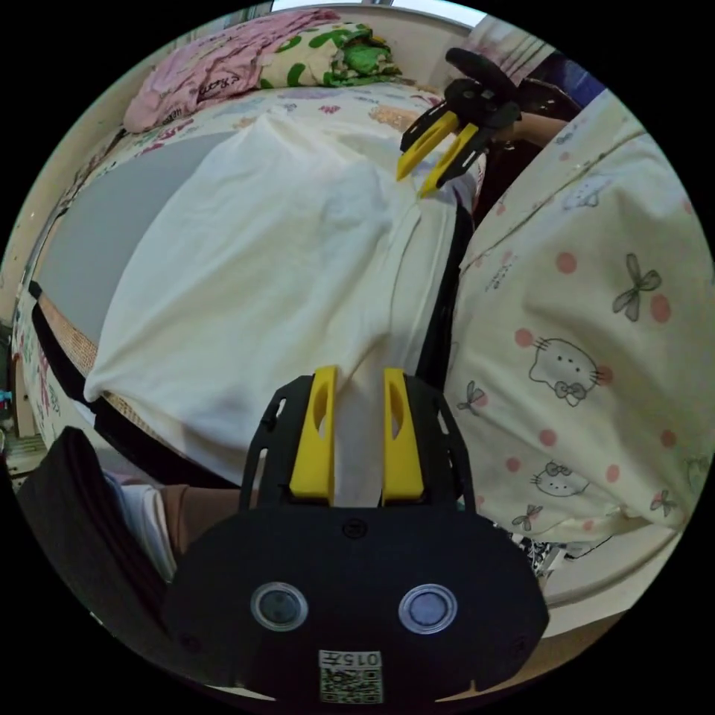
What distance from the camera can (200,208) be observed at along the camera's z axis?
0.222 m

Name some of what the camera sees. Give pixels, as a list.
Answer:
- white long sleeve (261,261)
- grey mat (112,217)
- pink cloth (217,68)

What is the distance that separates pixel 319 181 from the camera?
0.264 metres
